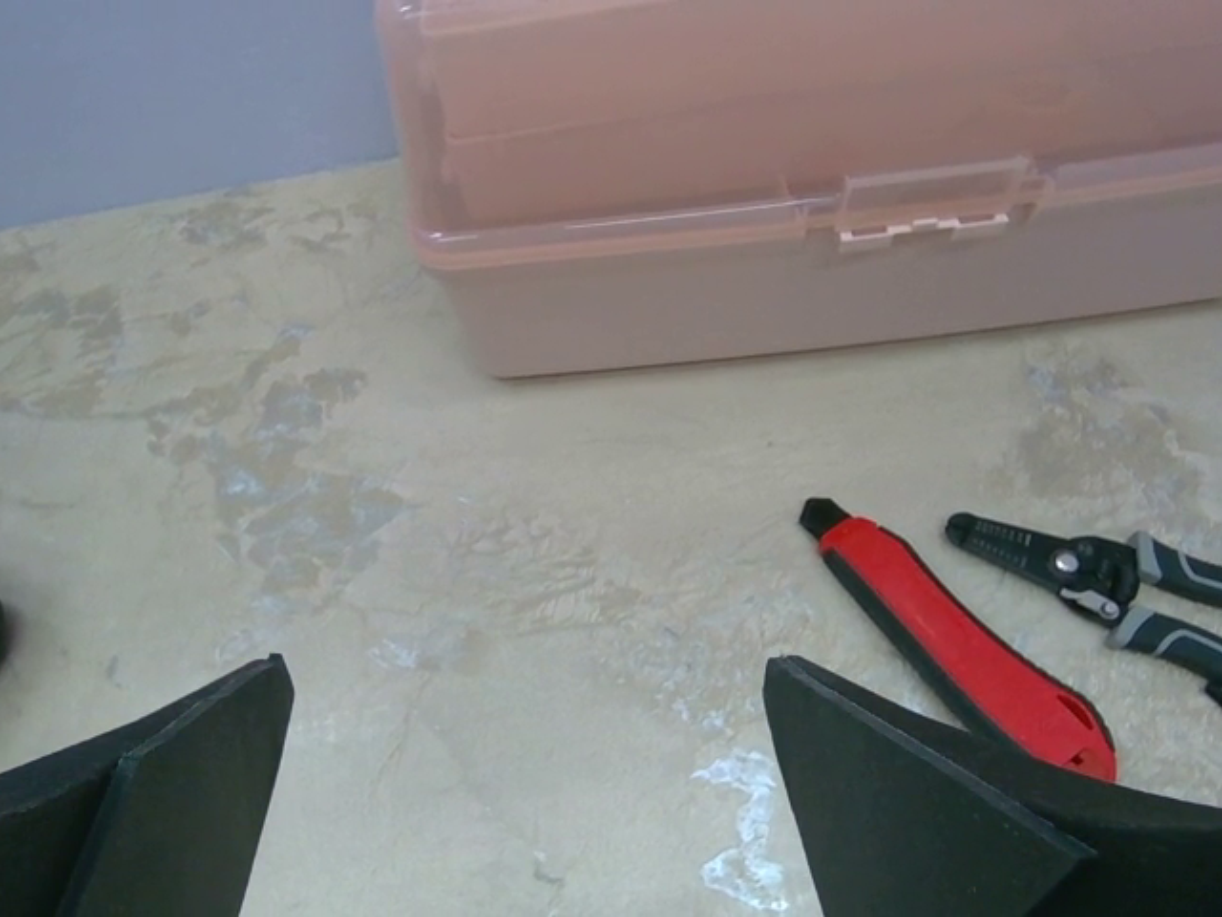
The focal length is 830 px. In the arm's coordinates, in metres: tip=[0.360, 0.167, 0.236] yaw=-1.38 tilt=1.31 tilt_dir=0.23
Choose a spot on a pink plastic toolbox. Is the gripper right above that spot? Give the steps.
Pink plastic toolbox: pixel (724, 176)
Going straight down, the gripper lands at: (610, 857)
Gap right in the picture ≈ 0.068 m
Gap up in the picture ≈ 0.235 m
Picture right, in the arm's axes = (cos(yaw), sin(yaw)) = (cos(-1.38), sin(-1.38)) = (0.190, -0.982)
Picture up, in the arm's axes = (-sin(yaw), cos(yaw)) = (0.982, 0.190)
Move = gap right × picture right + gap up × picture up = 0.068 × (0.190, -0.982) + 0.235 × (0.982, 0.190) = (0.244, -0.022) m
New position = tip + move = (0.360, 0.167) + (0.244, -0.022) = (0.604, 0.145) m
Distance to move = √(0.244² + (-0.022)²) = 0.245 m
Lined up (within 0.02 m)? 0.245 ≥ 0.02, so no
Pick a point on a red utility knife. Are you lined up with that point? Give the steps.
Red utility knife: pixel (1011, 702)
Going straight down, the gripper lands at: (610, 857)
Gap right in the picture ≈ 0.160 m
Gap up in the picture ≈ 0.048 m
Picture right, in the arm's axes = (cos(yaw), sin(yaw)) = (cos(-1.38), sin(-1.38)) = (0.190, -0.982)
Picture up, in the arm's axes = (-sin(yaw), cos(yaw)) = (0.982, 0.190)
Move = gap right × picture right + gap up × picture up = 0.160 × (0.190, -0.982) + 0.048 × (0.982, 0.190) = (0.078, -0.148) m
New position = tip + move = (0.360, 0.167) + (0.078, -0.148) = (0.438, 0.019) m
Distance to move = √(0.078² + (-0.148)²) = 0.167 m
Lined up (within 0.02 m)? 0.167 ≥ 0.02, so no
